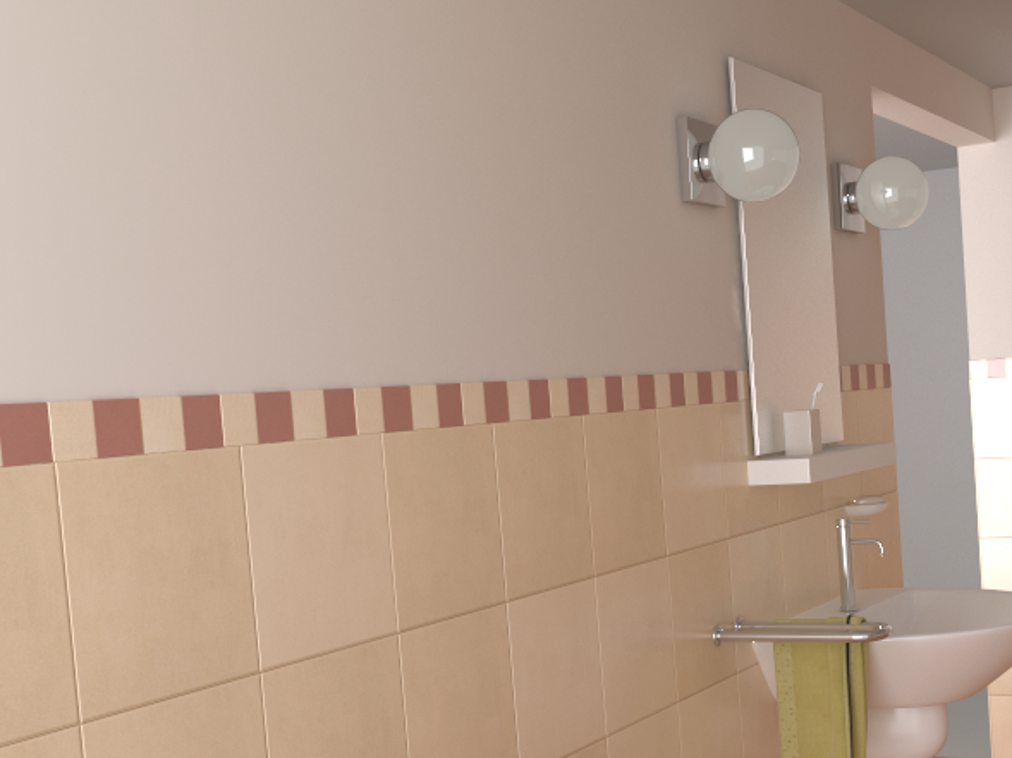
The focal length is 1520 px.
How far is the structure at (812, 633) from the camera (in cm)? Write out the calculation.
Opposite edges: (712, 632), (891, 629)
Actual size ≈ 33.8 cm
Size in pixels = sqrt((891 - 712)^2 + (632 - 629)^2) = 179 px
Distance from the camera = focal length * actual size / size in pixels = 1520 * 33.8 / 179 = 287.0 cm
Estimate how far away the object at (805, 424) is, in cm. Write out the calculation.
Opposite edges: (819, 382), (819, 452)
Actual size ≈ 14.5 cm
Size in pixels = 452 - 382 = 70 px
Distance from the camera = focal length * actual size / size in pixels = 1520 * 14.5 / 70 = 314.9 cm
